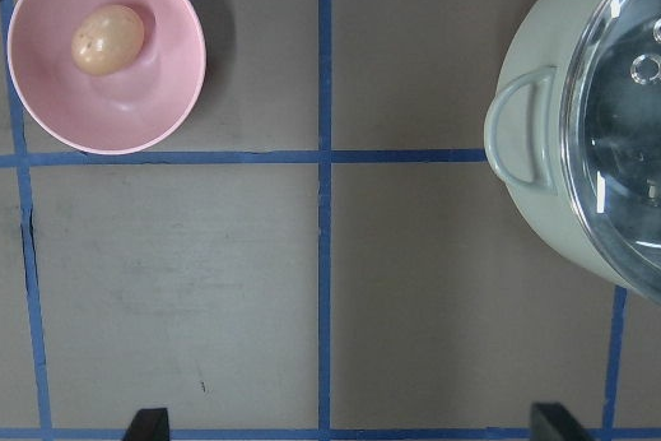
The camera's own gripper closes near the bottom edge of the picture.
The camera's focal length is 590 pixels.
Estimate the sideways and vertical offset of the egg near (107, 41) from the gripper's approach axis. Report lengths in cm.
left 15.1 centimetres, up 15.0 centimetres
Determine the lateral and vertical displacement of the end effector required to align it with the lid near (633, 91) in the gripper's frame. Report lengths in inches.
right 8.7 inches, up 4.4 inches
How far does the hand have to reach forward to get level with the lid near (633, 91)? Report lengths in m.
0.261 metres
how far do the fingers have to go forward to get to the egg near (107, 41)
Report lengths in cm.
28.3 centimetres
